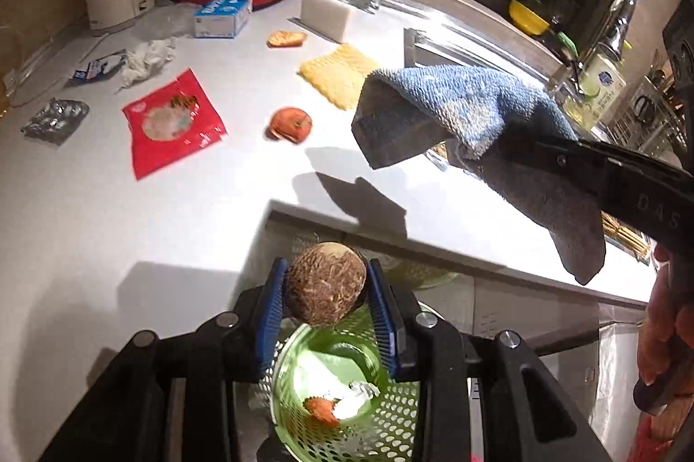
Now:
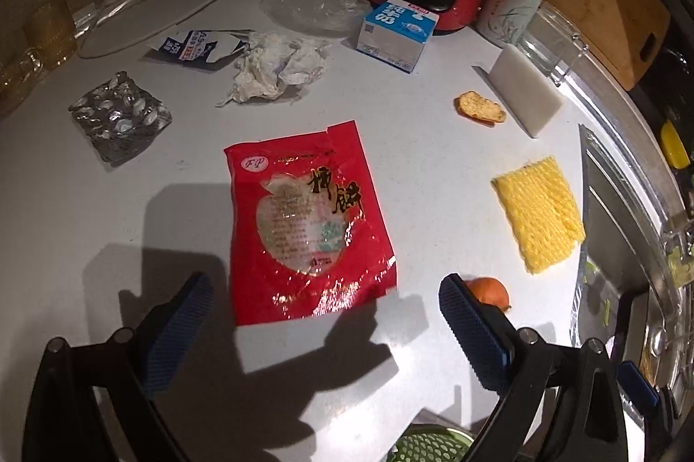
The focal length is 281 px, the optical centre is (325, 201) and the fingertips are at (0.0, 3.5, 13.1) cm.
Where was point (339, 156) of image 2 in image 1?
[184, 87]
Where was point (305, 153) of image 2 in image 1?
[165, 93]
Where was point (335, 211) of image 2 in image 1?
[184, 110]
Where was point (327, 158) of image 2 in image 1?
[178, 90]
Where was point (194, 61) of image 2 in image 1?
[96, 77]
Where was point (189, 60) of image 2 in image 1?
[93, 77]
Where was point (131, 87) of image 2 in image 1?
[60, 103]
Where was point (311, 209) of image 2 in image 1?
[171, 115]
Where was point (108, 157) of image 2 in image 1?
[55, 142]
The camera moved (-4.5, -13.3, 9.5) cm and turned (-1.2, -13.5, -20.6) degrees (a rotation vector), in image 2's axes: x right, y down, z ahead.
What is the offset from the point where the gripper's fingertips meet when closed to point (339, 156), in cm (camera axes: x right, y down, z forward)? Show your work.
In image 1: (184, 87)
Lens distortion: too large to triangulate
Depth by eye ~ 18.1 cm
Right of the camera = (x - centre x) * depth / focal length = (339 - 325) * 18.1 / 281 = 0.9 cm
Down from the camera = (y - centre y) * depth / focal length = (156 - 201) * 18.1 / 281 = -2.9 cm
From the fingertips = (right, down, depth) - fingertips = (0.9, -2.9, 18.1) - (0.0, 3.5, 13.1) = (0.9, -6.4, 5.0) cm
Would the fingertips close on that exact spot? no
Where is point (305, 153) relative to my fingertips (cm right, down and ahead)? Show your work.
In image 1: (165, 93)
Lens distortion: too large to triangulate
Depth by eye ~ 18.1 cm
Right of the camera = (x - centre x) * depth / focal length = (305 - 325) * 18.1 / 281 = -1.3 cm
Down from the camera = (y - centre y) * depth / focal length = (153 - 201) * 18.1 / 281 = -3.1 cm
From the fingertips = (right, down, depth) - fingertips = (-1.3, -3.1, 18.1) - (0.0, 3.5, 13.1) = (-1.3, -6.6, 5.0) cm
Would the fingertips close on that exact spot? no
